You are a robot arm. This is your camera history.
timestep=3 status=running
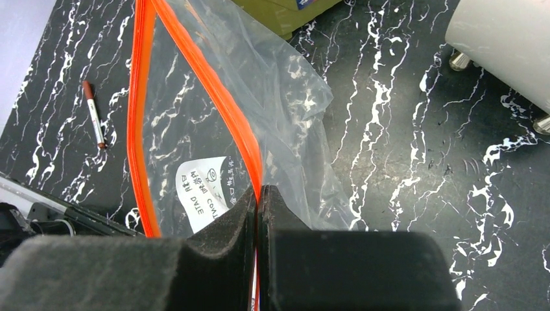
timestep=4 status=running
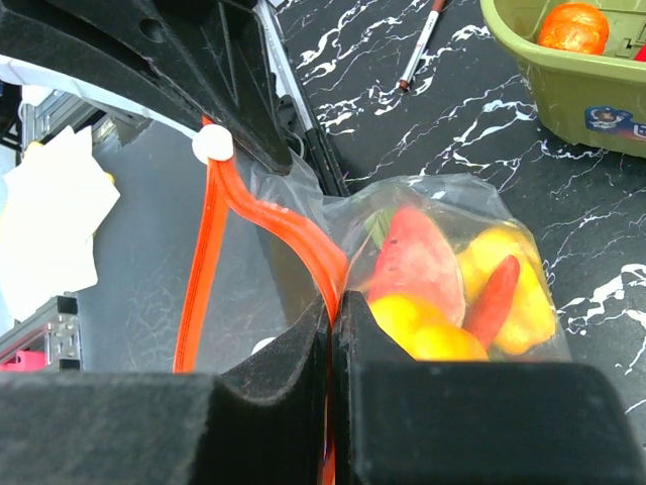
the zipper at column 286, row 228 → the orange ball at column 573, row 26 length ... 31.9 cm
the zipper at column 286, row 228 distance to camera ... 14.9 cm
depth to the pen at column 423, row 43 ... 50.7 cm
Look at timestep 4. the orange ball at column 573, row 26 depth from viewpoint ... 32.6 cm
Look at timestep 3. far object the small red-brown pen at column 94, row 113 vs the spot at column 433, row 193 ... the small red-brown pen at column 94, row 113
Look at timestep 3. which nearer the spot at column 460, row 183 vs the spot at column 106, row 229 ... the spot at column 460, row 183
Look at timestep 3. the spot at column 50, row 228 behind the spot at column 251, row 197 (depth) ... 32.1 cm
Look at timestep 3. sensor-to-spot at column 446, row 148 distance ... 36.5 cm
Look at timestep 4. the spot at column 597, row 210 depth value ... 36.8 cm
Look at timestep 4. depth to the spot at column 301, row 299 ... 51.1 cm
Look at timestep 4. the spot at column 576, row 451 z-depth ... 2.9 cm
